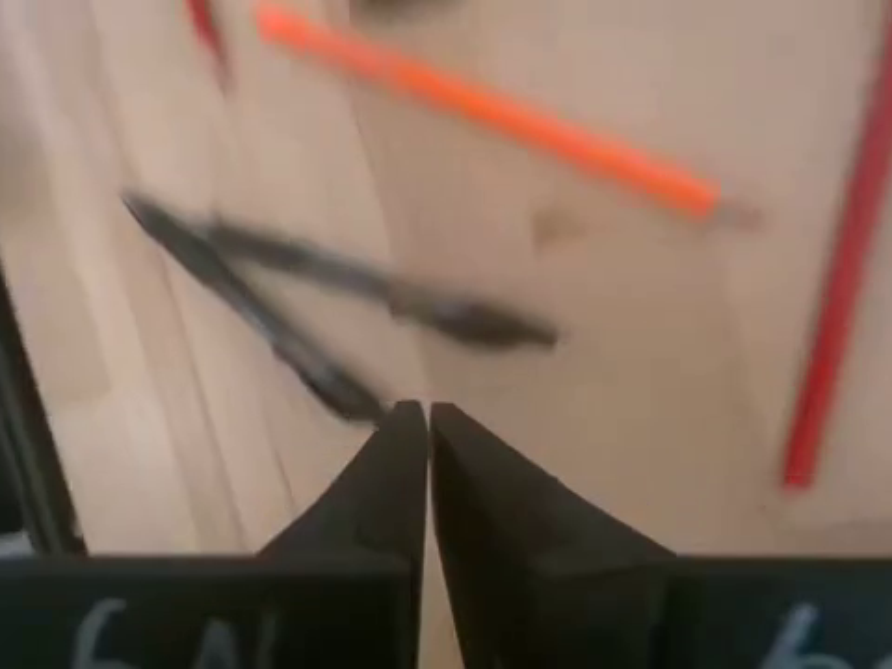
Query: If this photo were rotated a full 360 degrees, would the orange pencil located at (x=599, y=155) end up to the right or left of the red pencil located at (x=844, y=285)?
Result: left
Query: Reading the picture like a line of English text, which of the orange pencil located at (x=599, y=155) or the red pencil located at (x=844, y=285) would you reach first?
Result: the orange pencil
